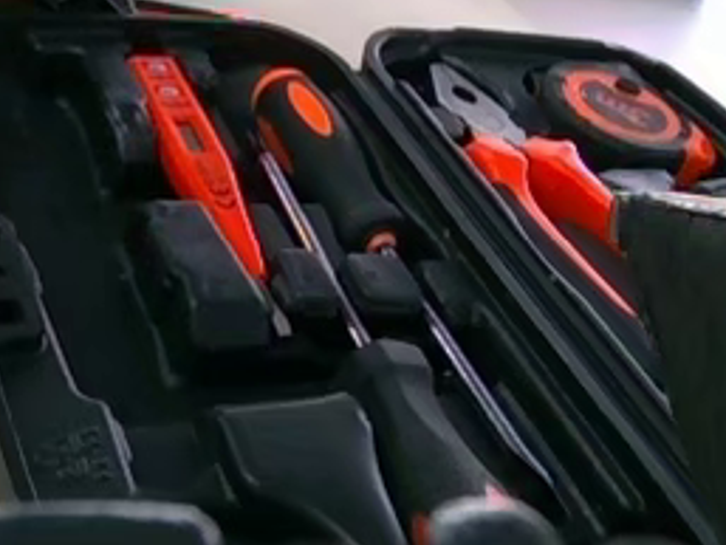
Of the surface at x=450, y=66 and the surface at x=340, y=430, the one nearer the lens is the surface at x=340, y=430.
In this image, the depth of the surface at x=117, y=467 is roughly 224 mm.
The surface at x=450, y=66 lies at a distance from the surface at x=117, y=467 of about 246 mm.
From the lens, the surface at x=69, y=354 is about 263 mm away.
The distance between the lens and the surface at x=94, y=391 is 257 mm.
